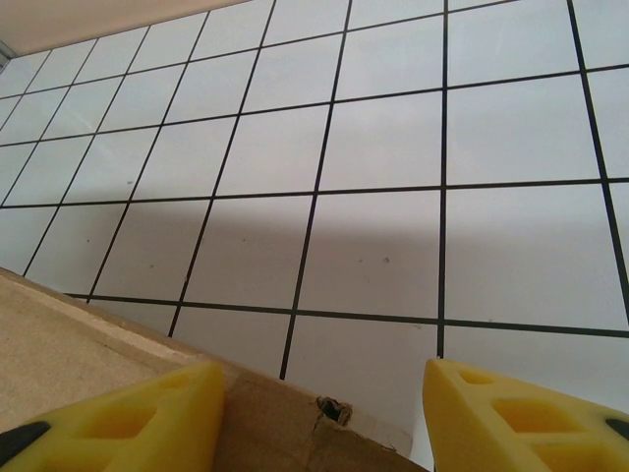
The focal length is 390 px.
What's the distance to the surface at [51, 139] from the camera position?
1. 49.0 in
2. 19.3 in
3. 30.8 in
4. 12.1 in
2
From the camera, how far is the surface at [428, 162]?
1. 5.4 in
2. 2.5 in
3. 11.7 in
3
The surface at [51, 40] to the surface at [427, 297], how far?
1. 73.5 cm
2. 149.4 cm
1
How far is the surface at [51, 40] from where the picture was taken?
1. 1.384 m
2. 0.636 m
2
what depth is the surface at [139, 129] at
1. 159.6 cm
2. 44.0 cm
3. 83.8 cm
2
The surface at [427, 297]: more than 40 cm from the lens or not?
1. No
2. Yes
1
